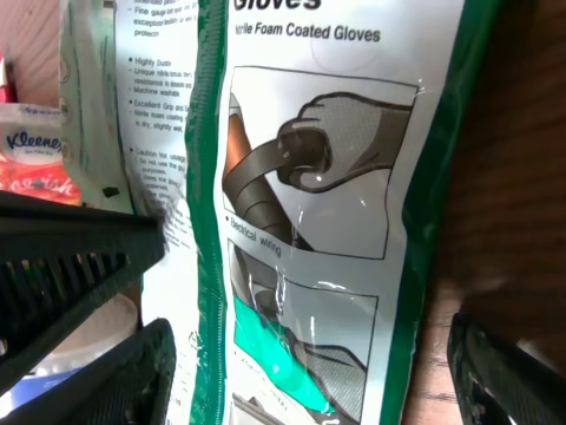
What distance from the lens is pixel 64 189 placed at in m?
0.24

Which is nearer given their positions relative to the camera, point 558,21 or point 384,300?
point 558,21

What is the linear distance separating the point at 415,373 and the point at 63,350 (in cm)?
15.0

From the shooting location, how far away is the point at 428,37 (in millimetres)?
74

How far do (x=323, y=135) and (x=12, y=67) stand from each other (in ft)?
1.17

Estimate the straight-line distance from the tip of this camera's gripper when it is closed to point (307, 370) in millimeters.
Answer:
13

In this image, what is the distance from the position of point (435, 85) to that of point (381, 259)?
4.0 cm

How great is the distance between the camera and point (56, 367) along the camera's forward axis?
166 mm

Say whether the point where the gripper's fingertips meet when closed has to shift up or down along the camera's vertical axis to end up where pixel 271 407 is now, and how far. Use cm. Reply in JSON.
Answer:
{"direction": "down", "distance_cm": 2.6}

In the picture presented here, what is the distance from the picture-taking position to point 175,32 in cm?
13.0

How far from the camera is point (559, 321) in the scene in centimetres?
7.5

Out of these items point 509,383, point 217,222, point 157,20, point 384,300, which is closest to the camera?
point 509,383

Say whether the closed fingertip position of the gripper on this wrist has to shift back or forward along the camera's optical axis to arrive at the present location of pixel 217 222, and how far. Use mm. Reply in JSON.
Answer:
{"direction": "forward", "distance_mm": 18}

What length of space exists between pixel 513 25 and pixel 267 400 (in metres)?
0.12

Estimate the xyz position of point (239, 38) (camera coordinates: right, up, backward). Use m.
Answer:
(-0.010, 0.043, -0.094)

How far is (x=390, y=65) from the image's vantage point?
7.8cm

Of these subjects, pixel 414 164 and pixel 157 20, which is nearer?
pixel 414 164

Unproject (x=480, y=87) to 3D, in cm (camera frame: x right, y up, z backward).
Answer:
(4.4, 2.8, -8.1)

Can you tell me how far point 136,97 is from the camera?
0.474ft

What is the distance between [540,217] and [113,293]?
14.4 centimetres

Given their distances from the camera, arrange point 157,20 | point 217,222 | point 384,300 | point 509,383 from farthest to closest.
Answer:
1. point 157,20
2. point 217,222
3. point 384,300
4. point 509,383

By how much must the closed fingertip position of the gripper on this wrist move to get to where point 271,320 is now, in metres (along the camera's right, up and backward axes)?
(-0.009, 0.005, -0.012)

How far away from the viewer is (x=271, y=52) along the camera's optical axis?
0.09 meters

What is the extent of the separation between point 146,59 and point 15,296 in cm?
9.2

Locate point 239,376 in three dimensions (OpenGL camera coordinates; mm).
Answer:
(-14, -53, -126)

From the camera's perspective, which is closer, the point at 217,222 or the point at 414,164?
the point at 414,164

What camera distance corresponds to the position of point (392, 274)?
0.09 m
